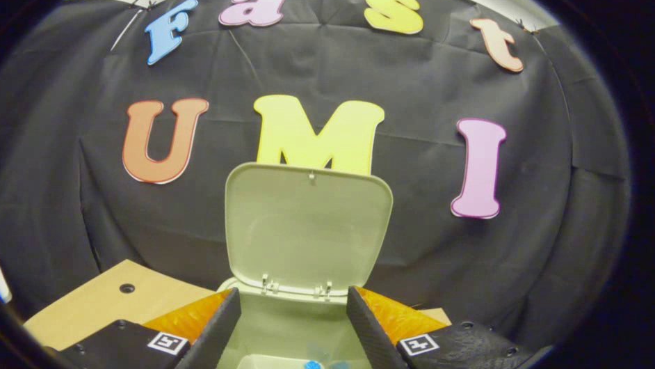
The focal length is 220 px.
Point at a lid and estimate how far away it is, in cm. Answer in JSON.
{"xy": [306, 214], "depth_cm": 24.6}
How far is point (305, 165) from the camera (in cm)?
56.1
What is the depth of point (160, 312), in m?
0.438
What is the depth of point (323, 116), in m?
0.542
